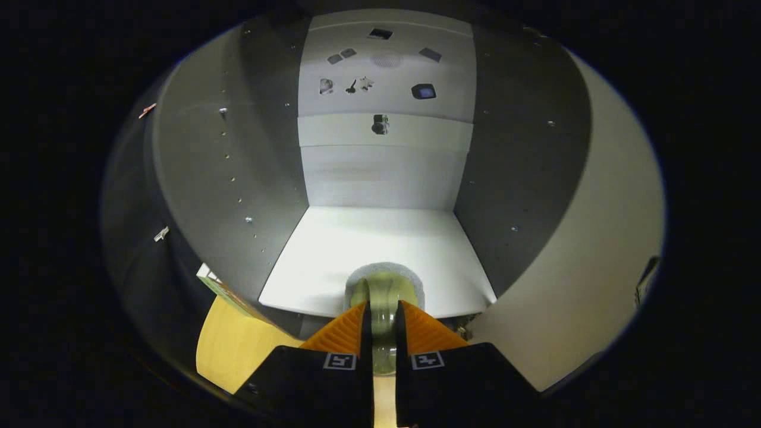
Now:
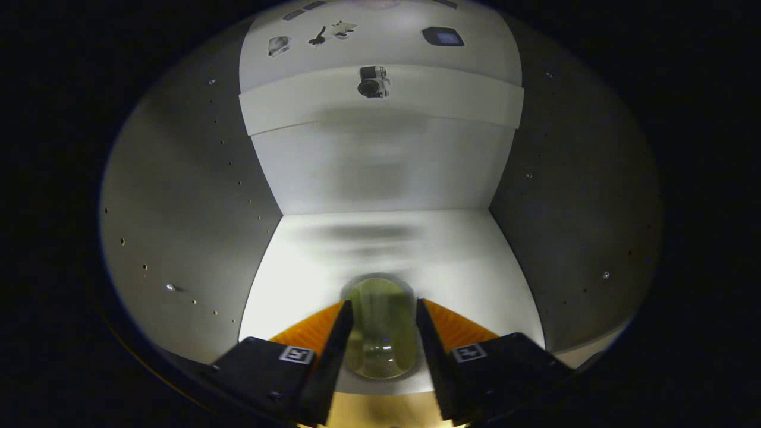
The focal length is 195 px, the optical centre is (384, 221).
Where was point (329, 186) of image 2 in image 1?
[346, 187]
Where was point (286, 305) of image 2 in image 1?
[310, 254]
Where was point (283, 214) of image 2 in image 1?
[309, 205]
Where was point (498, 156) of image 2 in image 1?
[457, 172]
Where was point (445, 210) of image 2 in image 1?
[421, 209]
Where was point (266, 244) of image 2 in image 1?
[296, 221]
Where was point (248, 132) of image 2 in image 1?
[300, 144]
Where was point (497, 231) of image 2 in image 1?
[457, 222]
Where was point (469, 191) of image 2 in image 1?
[438, 195]
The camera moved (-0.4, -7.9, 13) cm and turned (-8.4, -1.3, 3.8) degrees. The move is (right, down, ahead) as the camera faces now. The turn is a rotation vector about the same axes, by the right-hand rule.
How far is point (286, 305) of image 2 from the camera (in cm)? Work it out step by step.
In image 1: (310, 254)
Lens distortion: too large to triangulate
Depth ≈ 17.3 cm
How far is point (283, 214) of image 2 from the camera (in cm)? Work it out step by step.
In image 1: (309, 205)
Lens distortion: too large to triangulate
Depth ≈ 28.4 cm
